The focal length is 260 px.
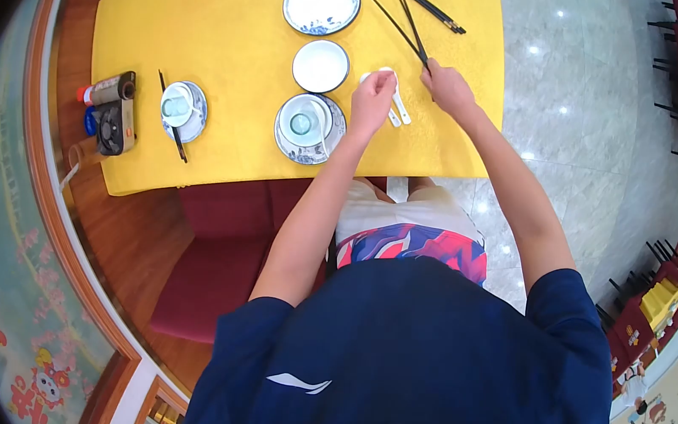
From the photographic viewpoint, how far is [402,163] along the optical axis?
579 mm

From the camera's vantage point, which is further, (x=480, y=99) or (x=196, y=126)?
(x=196, y=126)

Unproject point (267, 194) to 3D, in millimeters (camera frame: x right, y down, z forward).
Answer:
(-288, -72, 1023)

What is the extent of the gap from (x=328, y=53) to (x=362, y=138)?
0.212 metres

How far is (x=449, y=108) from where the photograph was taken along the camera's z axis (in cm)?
40.4

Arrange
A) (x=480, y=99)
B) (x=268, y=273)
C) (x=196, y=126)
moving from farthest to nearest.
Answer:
(x=196, y=126)
(x=480, y=99)
(x=268, y=273)

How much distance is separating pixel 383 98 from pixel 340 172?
0.471 ft

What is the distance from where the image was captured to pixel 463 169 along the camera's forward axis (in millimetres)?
567

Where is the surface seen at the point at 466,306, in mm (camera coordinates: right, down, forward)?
(139, 104, 247)

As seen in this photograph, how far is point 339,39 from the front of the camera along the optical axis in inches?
18.61

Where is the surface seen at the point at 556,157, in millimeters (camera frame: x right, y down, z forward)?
(1326, -351, 1166)

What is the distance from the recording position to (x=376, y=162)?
58.8 cm

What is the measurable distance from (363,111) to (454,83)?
0.178 metres

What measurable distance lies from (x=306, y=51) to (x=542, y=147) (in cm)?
142.9

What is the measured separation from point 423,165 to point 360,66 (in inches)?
10.66

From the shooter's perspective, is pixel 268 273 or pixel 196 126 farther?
pixel 196 126

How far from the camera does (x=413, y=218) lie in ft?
1.857

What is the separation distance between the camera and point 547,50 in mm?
902

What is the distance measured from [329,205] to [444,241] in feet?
0.836

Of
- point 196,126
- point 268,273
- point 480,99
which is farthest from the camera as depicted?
point 196,126

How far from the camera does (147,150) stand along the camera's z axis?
23.89 inches

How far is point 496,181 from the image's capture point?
35.7cm

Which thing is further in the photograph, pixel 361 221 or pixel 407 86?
pixel 361 221
